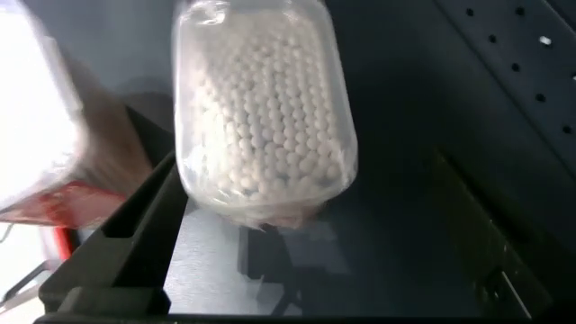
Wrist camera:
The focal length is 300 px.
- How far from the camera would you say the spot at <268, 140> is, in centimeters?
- Approximately 11.2 cm.
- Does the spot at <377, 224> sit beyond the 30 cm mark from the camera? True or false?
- False.
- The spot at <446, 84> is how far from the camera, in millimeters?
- Roughly 202 mm from the viewpoint.
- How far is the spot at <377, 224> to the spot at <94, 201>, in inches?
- I'd say 5.9 in.
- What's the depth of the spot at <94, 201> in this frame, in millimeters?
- It's 142 mm away.
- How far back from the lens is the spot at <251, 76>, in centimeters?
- I'd say 12.0 cm.
